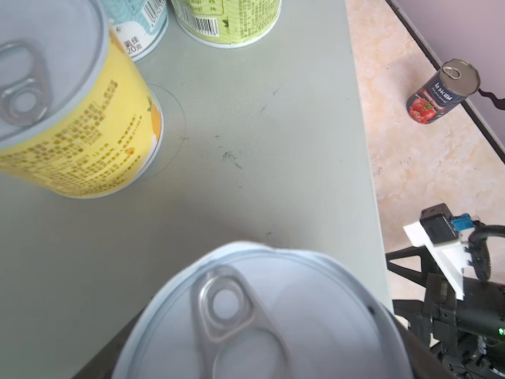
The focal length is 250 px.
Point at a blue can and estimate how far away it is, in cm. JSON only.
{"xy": [455, 81], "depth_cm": 45.4}
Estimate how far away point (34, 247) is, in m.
0.126
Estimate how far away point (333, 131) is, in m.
0.149
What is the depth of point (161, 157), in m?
0.141
